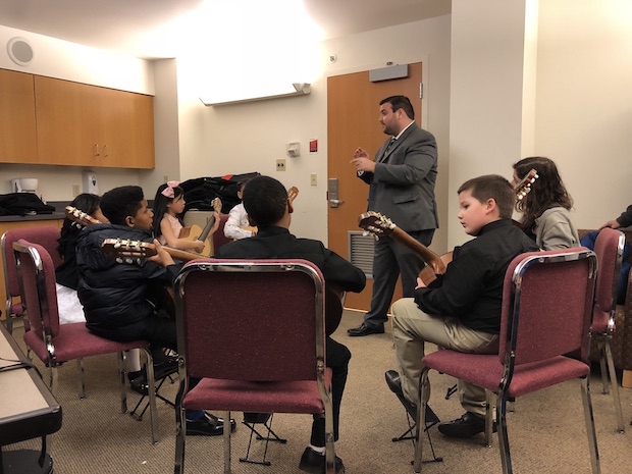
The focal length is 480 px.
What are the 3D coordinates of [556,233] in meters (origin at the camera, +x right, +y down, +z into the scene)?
(1.10, -0.01, 2.19)

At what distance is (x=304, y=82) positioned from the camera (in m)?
4.42

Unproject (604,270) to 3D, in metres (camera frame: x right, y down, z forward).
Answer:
(1.18, 0.14, 1.97)

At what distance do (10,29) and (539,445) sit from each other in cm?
488

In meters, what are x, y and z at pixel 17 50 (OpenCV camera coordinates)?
(-2.57, -1.61, 4.13)

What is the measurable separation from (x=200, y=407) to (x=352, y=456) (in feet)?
2.83

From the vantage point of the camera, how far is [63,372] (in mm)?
2875

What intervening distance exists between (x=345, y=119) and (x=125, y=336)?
2.95 meters

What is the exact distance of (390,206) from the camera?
327 cm

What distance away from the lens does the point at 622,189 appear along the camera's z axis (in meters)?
3.21

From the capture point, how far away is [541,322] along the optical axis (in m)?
1.37

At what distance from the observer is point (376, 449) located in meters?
1.95

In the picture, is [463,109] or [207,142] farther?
[207,142]

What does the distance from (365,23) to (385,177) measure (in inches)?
62.0

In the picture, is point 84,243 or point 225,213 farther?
point 225,213

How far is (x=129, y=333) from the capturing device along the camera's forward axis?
1910 mm

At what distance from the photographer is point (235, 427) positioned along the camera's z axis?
2.14 metres

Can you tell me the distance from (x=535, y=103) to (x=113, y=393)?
332 centimetres

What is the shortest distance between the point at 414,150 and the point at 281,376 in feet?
7.54

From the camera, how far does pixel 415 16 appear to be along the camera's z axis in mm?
3791

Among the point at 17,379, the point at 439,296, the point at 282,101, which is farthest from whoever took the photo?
the point at 282,101

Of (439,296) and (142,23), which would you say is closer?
(439,296)

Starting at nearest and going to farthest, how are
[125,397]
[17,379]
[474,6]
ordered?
[17,379], [125,397], [474,6]
